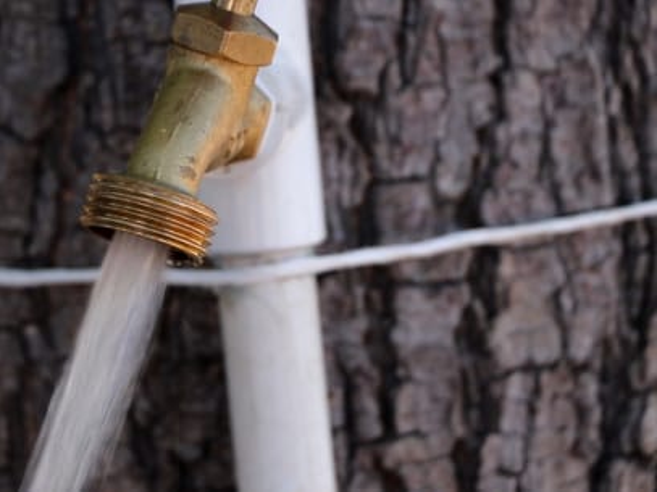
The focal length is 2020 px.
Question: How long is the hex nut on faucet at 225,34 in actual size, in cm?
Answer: 2.2cm

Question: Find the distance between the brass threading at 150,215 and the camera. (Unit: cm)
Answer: 40.5cm

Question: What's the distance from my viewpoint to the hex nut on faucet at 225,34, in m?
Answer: 0.422m

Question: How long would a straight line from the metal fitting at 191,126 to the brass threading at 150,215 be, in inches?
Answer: 1.0in

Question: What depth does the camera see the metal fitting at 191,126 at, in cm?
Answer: 42.0cm

